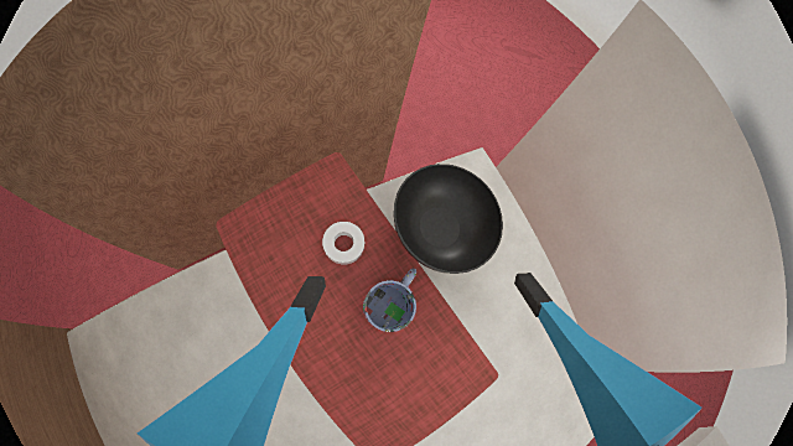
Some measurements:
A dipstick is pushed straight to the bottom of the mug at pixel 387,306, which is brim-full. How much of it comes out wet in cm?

5.3 centimeters

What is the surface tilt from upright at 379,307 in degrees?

90°

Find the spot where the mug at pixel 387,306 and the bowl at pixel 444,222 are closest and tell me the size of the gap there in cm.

1.2 centimeters

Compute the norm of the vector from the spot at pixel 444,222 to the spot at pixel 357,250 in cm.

16.1 centimeters

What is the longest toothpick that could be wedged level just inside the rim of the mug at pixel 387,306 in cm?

6.6 centimeters

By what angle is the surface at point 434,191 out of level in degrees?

41°

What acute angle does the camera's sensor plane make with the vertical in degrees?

69°

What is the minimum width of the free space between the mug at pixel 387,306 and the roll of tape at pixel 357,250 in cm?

5.3 centimeters

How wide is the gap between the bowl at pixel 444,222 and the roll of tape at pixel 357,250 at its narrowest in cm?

5.4 centimeters

